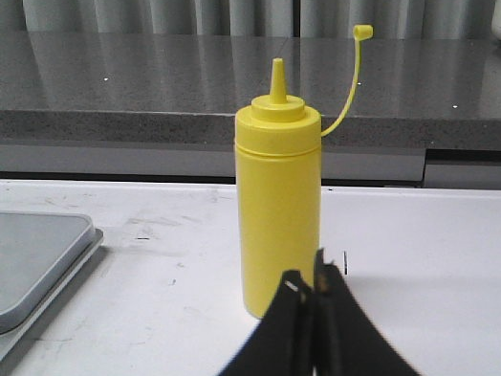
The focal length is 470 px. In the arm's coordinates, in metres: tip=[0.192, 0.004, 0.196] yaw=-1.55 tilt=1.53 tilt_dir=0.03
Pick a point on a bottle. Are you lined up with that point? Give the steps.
Bottle: at (278, 210)
Where the gripper would land if lowered straight down: below the picture
Error right in the picture ≈ -0.025 m
Error up in the picture ≈ 0.198 m
Picture right, in the arm's axes = (cos(yaw), sin(yaw)) = (cos(-1.55), sin(-1.55)) = (0.021, -1.000)
Picture up, in the arm's axes = (-sin(yaw), cos(yaw)) = (1.000, 0.021)
Move = error right * picture right + error up * picture up = -0.025 * (0.021, -1.000) + 0.198 * (1.000, 0.021) = (0.197, 0.029) m
Goal = tip + move = (0.192, 0.004) + (0.197, 0.029) = (0.389, 0.033) m
Distance to move = sqrt(0.197^2 + 0.029^2) = 0.199 m
Lined up (within 0.02 m)? 0.199 >= 0.02, so no
